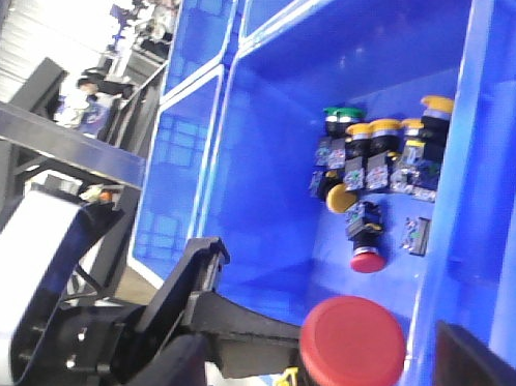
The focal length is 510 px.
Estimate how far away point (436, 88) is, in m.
0.51
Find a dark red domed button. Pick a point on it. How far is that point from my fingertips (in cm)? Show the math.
Where the fingertips would meet: pixel (321, 368), depth: about 11.7 cm
Dark red domed button: pixel (351, 340), depth: about 17.8 cm
Ahead = object depth - fingertip depth = 17.8 - 11.7 = 6.1 cm
Right of the fingertips: about 1.2 cm
Down from the fingertips: about 0.7 cm
Distance = sqrt(ahead^2 + right^2 + down^2) = sqrt(6.1^2 + 1.2^2 + 0.7^2) = 6.3 cm
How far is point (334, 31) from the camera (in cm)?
45.3
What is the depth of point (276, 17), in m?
0.49
